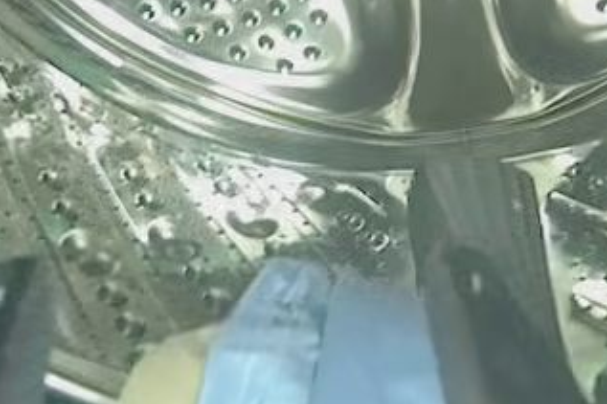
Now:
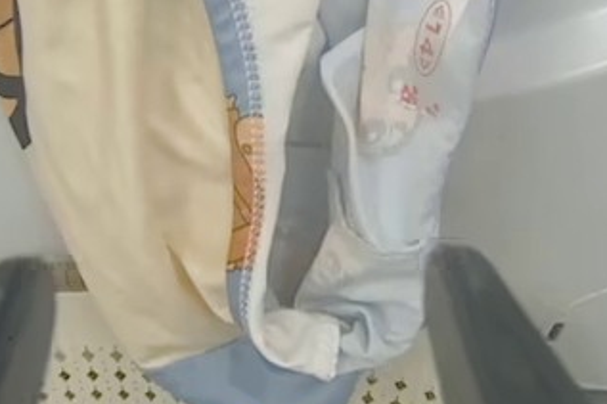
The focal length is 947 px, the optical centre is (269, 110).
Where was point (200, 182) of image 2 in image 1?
out of view
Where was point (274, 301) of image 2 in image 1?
out of view
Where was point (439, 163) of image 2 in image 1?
out of view
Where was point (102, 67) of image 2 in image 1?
out of view
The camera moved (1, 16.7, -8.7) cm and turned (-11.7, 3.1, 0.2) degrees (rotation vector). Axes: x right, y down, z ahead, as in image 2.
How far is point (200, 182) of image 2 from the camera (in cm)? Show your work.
In image 1: out of view, so can't triangulate
Estimated depth ≈ 26.9 cm
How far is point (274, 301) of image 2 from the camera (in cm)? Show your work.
In image 1: out of view, so can't triangulate
Estimated depth ≈ 28.3 cm
